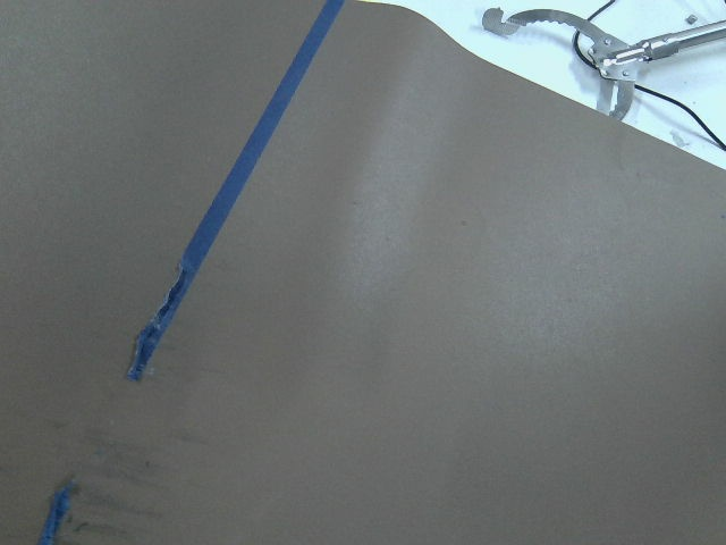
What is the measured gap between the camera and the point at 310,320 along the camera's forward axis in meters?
0.258

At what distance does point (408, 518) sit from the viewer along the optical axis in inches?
9.28

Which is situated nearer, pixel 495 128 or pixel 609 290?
pixel 609 290

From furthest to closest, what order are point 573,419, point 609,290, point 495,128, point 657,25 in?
point 657,25 > point 495,128 > point 609,290 > point 573,419

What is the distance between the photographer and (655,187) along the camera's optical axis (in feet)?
1.073

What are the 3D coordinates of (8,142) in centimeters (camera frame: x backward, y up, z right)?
(-26.0, 6.6, -17.6)

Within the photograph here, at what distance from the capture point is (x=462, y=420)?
0.837 feet

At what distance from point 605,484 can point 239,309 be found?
0.197 m

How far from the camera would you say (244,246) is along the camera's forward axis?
0.867 feet

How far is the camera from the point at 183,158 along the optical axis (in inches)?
10.80

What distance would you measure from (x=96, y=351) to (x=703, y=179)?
1.195 feet

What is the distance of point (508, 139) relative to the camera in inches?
12.53

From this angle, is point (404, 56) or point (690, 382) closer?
point (690, 382)

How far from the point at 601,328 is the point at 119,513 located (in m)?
0.249

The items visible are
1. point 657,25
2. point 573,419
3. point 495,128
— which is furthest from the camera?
point 657,25

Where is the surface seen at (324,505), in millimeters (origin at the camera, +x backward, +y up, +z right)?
(-231, -101, -17)

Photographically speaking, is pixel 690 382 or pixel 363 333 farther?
pixel 690 382

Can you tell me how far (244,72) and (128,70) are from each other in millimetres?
61

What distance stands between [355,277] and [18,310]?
6.08 inches

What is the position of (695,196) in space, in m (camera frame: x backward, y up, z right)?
(-0.331, 0.049, 0.209)

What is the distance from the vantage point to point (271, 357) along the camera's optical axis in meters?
0.248

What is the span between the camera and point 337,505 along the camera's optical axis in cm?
23.2

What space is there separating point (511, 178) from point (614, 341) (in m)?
0.107
